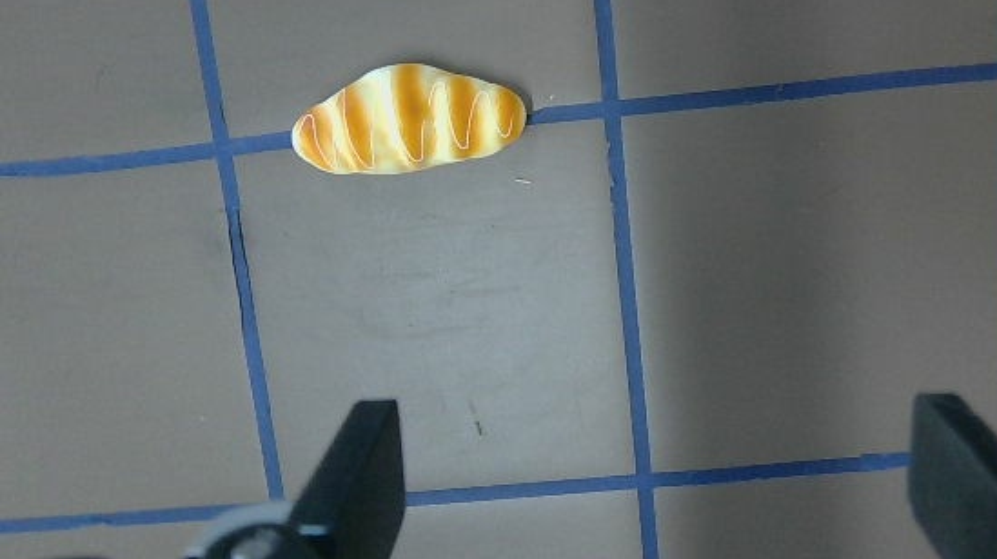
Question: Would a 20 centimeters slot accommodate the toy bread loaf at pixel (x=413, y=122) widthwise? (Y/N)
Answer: Y

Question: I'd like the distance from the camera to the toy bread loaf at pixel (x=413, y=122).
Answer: roughly 48.1 centimeters

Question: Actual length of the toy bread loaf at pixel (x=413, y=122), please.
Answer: roughly 13.5 centimeters

